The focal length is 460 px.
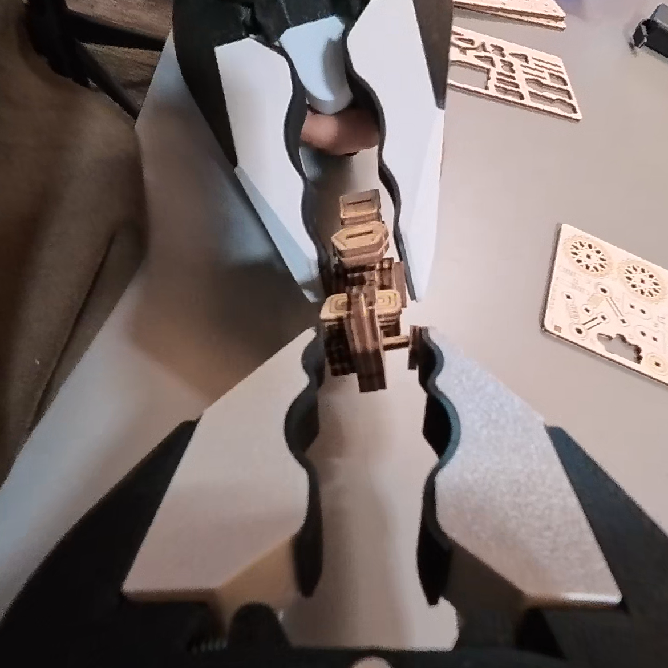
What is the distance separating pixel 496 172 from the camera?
0.304m

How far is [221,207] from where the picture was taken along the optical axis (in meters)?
0.243

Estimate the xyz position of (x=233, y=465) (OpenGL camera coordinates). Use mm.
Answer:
(-18, -24, -83)

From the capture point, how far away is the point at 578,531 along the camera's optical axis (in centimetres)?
6.6

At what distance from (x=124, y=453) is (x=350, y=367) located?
8.9 cm

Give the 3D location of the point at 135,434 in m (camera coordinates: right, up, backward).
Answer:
(-0.072, -0.038, -0.173)

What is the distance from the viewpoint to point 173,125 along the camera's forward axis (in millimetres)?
269

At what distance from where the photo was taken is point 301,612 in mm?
148

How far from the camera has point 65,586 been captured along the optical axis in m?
0.064

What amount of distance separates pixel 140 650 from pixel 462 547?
4.5cm

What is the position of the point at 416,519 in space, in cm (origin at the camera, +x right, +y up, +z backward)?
(3.2, -7.3, -17.1)

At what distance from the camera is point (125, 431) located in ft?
0.568

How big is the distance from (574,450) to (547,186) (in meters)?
0.274

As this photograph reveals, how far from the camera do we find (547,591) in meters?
0.058

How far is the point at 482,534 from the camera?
67 millimetres
